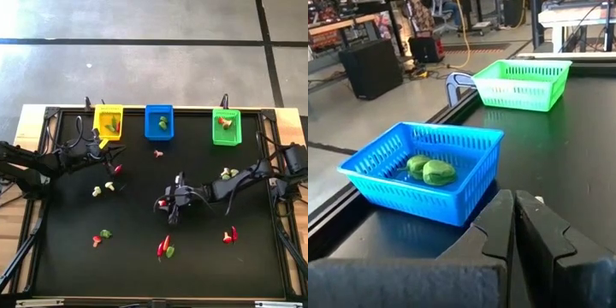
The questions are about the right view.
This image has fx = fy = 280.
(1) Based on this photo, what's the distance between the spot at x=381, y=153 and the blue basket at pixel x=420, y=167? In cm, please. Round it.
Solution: The distance is about 5 cm.
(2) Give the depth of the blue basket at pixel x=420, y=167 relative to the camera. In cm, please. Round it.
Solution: 34 cm or so.
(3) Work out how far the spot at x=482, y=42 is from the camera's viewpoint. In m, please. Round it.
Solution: 4.95 m, roughly.
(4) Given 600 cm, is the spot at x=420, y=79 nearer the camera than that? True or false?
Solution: True.
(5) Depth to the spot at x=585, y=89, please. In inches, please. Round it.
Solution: Depth: 20 in.
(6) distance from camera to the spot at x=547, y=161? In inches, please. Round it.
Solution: Its depth is about 13 in.
